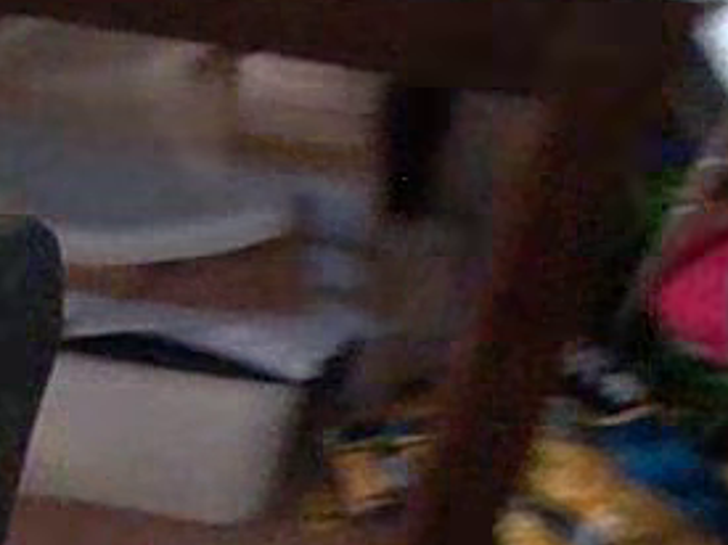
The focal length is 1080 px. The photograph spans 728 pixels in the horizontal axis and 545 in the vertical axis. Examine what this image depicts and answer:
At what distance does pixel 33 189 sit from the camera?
940 millimetres

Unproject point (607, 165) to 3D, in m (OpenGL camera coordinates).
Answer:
(0.125, 0.056, -0.556)

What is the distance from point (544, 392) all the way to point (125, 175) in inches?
19.01

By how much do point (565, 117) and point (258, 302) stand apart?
47.5 cm

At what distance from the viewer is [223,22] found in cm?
50.4

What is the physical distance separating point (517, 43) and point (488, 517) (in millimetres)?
365

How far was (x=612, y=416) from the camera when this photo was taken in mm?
998

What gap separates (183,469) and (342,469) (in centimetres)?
16.6

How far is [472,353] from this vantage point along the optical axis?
2.116ft

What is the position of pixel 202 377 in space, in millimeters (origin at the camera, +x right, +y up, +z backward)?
(-139, -89, -930)

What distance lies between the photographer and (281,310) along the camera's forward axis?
95.8 centimetres

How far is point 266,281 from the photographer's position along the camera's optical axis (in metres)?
0.982

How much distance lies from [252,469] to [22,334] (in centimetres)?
93.7

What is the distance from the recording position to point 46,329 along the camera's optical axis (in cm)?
9.9

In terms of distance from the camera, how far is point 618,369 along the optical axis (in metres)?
1.048

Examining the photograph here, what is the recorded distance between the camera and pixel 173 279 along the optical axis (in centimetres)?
95.1

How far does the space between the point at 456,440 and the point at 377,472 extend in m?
0.393

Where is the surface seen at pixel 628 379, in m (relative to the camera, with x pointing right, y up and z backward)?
(0.250, -0.100, -1.038)
